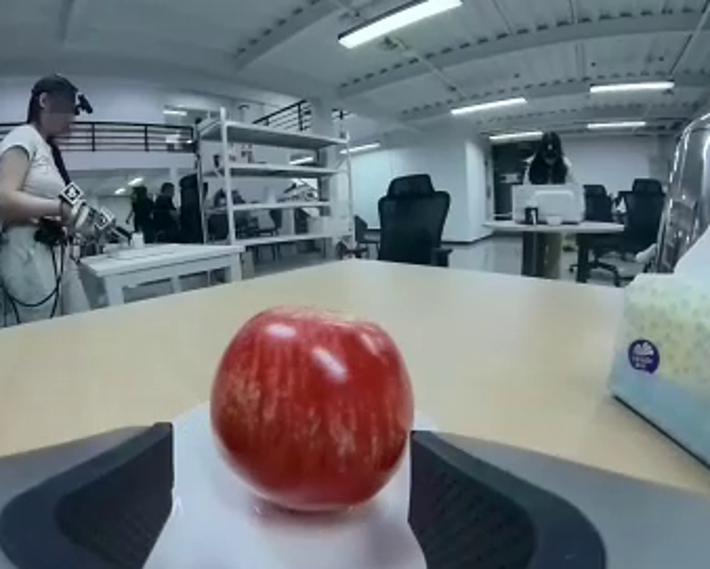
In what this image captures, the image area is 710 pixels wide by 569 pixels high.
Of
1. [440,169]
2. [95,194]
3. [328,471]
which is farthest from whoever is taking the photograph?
[95,194]

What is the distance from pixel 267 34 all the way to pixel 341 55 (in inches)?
40.95

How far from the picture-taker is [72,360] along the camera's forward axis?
0.774 ft

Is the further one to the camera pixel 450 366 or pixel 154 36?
pixel 154 36

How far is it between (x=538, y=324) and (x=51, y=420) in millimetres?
442

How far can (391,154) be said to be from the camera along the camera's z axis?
529.3 centimetres

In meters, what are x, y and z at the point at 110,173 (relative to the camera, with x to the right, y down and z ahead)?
(-5.868, -2.768, 6.011)

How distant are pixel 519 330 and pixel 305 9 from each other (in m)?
3.344

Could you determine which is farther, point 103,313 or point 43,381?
point 103,313

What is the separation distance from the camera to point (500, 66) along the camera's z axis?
3733mm

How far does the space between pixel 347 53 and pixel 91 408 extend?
429.5 cm

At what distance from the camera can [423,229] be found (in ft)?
6.835

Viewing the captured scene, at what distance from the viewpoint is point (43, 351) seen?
0.244m

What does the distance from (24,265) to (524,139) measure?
616.8 centimetres

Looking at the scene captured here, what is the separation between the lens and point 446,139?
15.904 feet

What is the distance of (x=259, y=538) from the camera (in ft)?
0.319

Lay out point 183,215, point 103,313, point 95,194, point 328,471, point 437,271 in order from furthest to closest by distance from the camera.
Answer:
point 95,194 → point 183,215 → point 437,271 → point 103,313 → point 328,471

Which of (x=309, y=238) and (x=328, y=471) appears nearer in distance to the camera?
(x=328, y=471)

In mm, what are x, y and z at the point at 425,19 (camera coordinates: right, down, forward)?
(843, -2695, 2733)

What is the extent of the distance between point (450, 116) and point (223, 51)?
352.5cm

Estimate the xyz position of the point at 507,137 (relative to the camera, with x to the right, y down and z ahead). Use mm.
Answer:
(2606, -2393, 4925)

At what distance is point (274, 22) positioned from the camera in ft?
8.171

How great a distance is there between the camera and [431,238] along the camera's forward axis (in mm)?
2062
